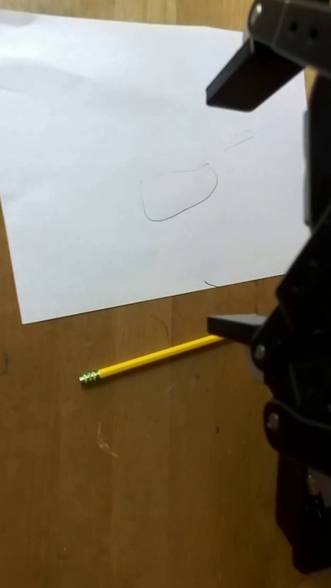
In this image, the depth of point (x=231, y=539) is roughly 14.0 in.
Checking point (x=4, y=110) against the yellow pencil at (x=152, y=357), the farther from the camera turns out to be the yellow pencil at (x=152, y=357).
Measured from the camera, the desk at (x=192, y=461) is 13.2 in away.
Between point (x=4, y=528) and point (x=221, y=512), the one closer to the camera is point (x=4, y=528).
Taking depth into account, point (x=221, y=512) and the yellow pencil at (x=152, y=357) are 6.3 in apart.
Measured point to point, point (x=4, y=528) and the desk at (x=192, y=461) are 5.9 in apart.
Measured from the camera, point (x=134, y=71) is 11.6 in away.
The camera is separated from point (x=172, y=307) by 12.6 in.
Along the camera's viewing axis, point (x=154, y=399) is 12.5 in out.
